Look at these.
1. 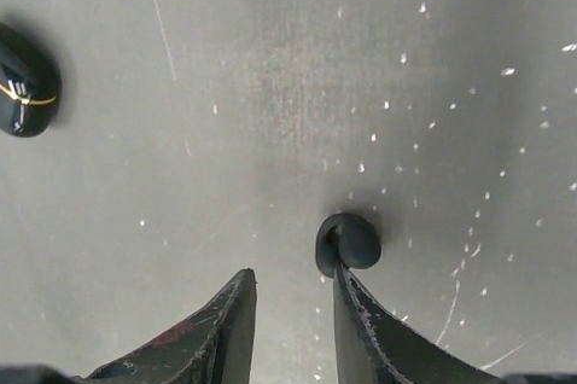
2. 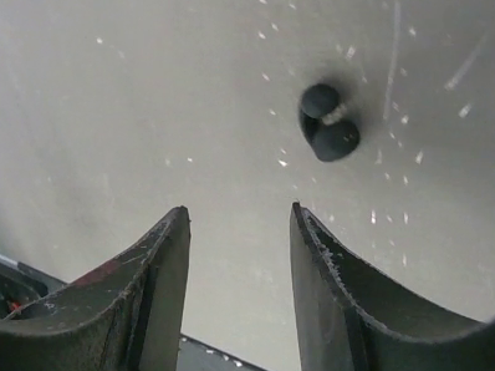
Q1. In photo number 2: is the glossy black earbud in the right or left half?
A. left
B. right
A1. B. right

